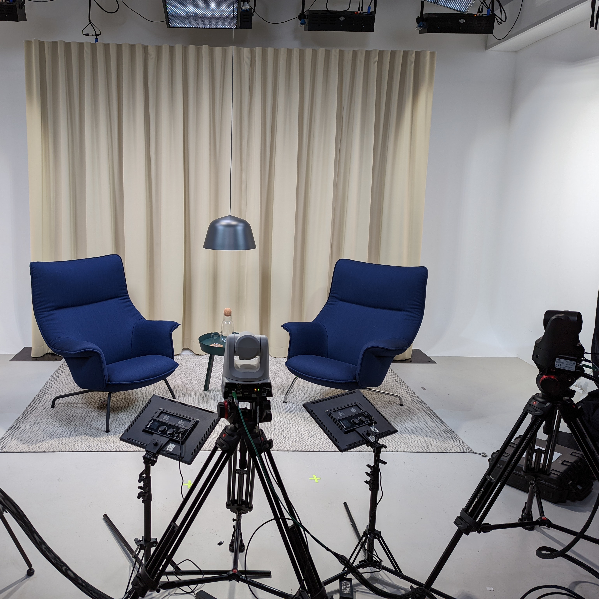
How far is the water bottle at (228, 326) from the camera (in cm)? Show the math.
Edges: (224, 308), (224, 340)
Actual size ≈ 24.8 cm
Size in the image = 340 - 308 = 32 px
Focal length ≈ 550 px
Depth = focal length * actual size / size in the image = 550 * 24.8 / 32 = 426.2 cm
